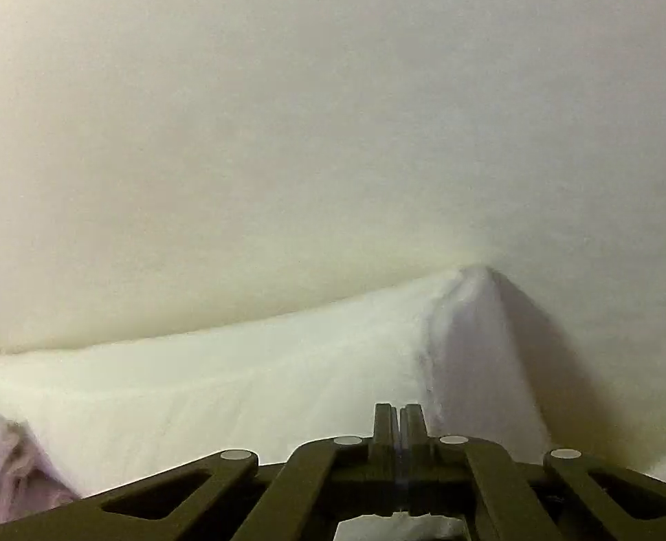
shallower of pixel (146, 102) and the cream wall at (398, 58): The cream wall at (398, 58).
shallower of pixel (122, 63) and pixel (326, 38): Pixel (326, 38).
shallower of pixel (568, 458) and pixel (34, 211): Pixel (568, 458).
